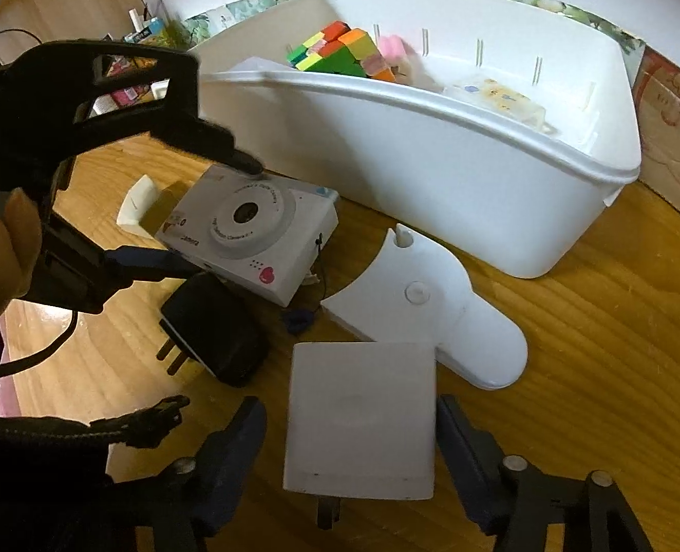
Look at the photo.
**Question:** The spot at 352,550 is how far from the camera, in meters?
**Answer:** ~0.096 m

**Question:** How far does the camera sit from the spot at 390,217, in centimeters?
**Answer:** ~17.2 cm

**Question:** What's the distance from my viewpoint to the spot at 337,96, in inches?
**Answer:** ~4.3 in

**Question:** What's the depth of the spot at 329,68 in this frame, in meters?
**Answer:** ~0.187 m

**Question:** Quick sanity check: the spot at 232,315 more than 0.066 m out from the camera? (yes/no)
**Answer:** yes

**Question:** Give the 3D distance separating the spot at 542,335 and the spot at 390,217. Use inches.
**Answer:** ~4.0 in

